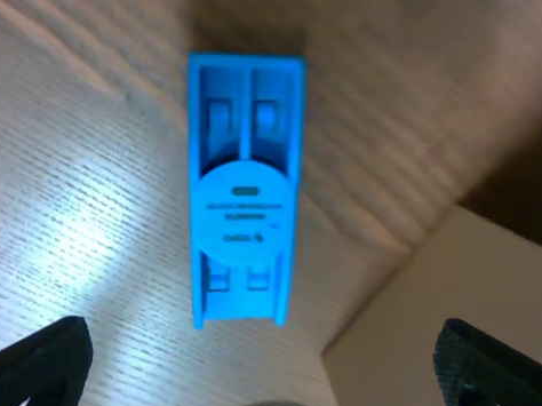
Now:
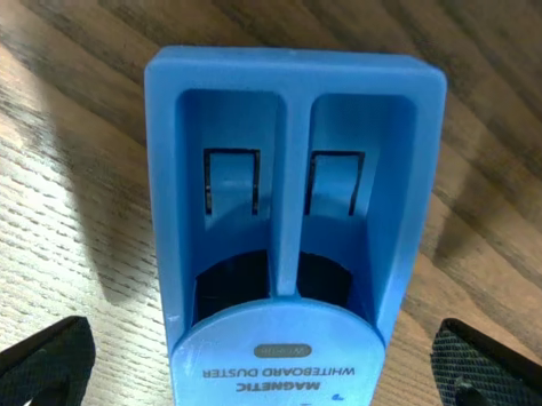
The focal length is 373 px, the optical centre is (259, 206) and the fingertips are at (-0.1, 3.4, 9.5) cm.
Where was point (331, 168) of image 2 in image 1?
[264, 109]
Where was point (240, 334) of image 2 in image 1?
[224, 180]
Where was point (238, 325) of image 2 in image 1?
[223, 174]
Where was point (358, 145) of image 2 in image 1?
[274, 97]
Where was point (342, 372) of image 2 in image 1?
[275, 207]
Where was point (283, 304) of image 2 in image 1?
[243, 161]
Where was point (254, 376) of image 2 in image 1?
[232, 209]
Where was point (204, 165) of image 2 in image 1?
[206, 107]
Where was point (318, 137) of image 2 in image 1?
[256, 93]
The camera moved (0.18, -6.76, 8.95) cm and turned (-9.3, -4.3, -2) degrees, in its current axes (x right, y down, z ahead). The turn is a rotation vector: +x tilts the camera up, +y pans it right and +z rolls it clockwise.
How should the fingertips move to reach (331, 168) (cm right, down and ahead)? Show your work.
Match in image 1: (264, 109)
Lens distortion: small
Without the rotation = (264, 109) rotated by (9.3, 4.3, 2) degrees = (298, 41)
Parallax in y = 41 − 168 = -127 px
Pixels from centre = 41 − 206 = -165 px
Depth = (focal length × move down − pixels from centre × move ahead) ÷ parallax = (373 × (-6.76) − (-165) × 8.95) ÷ (-127) = (-2521.48 − (-1476.75)) ÷ (-127) = -1044.73 ÷ (-127) = 8.2 cm
Right of the camera = (x − centre x) × depth ÷ focal length = (331 − 259) × 8.2 ÷ 373 = 1.6 cm
Down from the camera = (y − centre y) × depth ÷ focal length = (168 − 206) × 8.2 ÷ 373 = -0.8 cm
From the fingertips = (right, down, depth) − fingertips = (1.6, -0.8, 8.2) − (-0.1, 3.4, 9.5) = (1.7, -4.2, -1.3) cm
Between the fingers? no
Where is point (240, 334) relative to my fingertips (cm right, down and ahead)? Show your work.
Match in image 1: (224, 180)
Lens distortion: small
Without the rotation = (224, 180) rotated by (9.3, 4.3, 2) degrees = (254, 117)
Parallax in y = 117 − 334 = -217 px
Pixels from centre = 117 − 206 = -89 px
Depth = (focal length × move down − pixels from centre × move ahead) ÷ parallax = (373 × (-6.76) − (-89) × 8.95) ÷ (-217) = (-2521.48 − (-796.55)) ÷ (-217) = -1724.93 ÷ (-217) = 7.9 cm
Right of the camera = (x − centre x) × depth ÷ focal length = (240 − 259) × 7.9 ÷ 373 = -0.4 cm
Down from the camera = (y − centre y) × depth ÷ focal length = (334 − 206) × 7.9 ÷ 373 = 2.7 cm
From the fingertips = (right, down, depth) − fingertips = (-0.4, 2.7, 7.9) − (-0.1, 3.4, 9.5) = (-0.3, -0.7, -1.6) cm
Between the fingers? maybe
